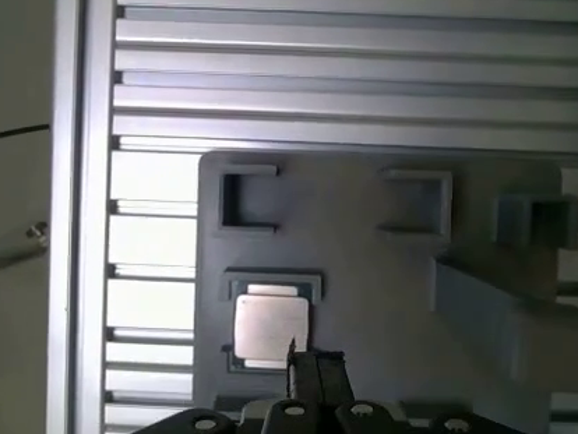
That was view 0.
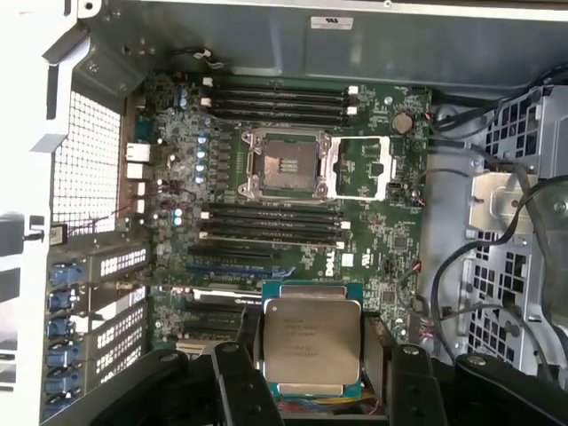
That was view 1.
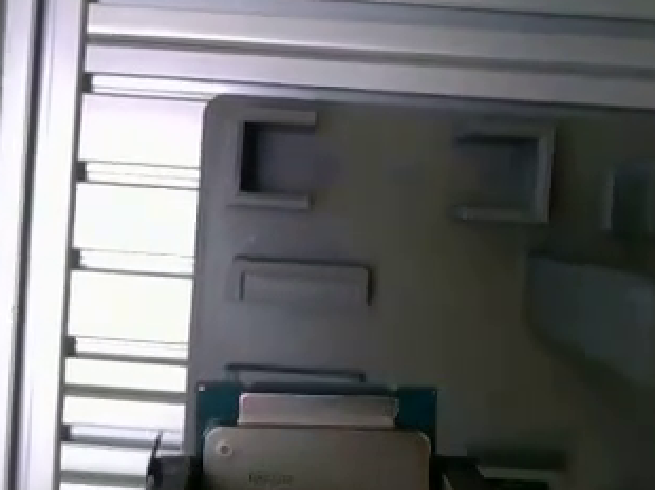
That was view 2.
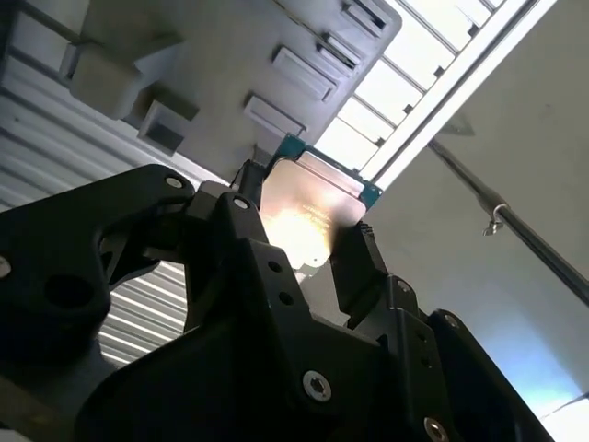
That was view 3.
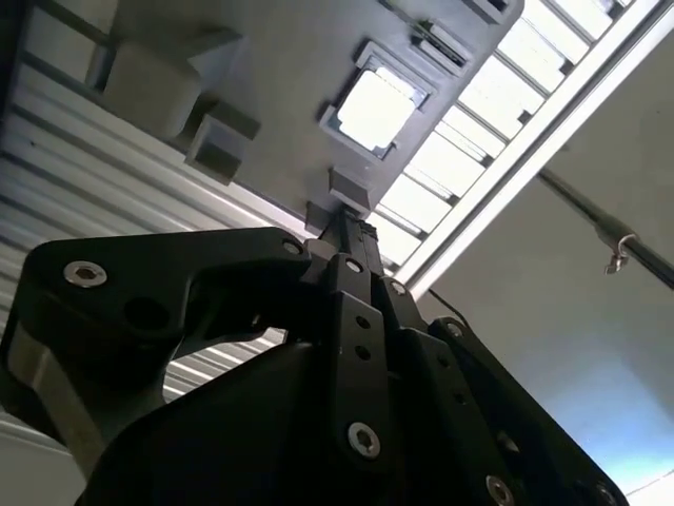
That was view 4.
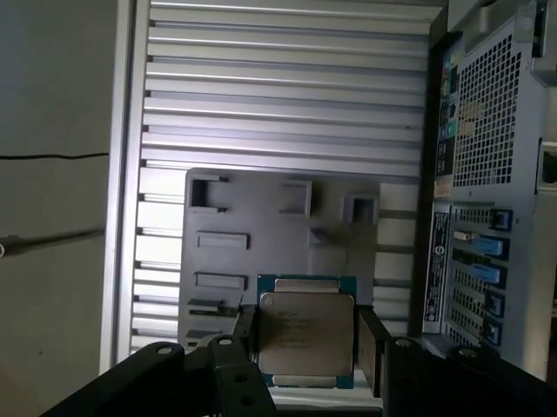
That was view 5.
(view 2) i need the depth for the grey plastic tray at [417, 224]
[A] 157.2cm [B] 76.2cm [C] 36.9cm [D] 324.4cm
C

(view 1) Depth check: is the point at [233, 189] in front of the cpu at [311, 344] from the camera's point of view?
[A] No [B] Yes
A

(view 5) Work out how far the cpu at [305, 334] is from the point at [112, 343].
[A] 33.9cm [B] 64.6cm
A

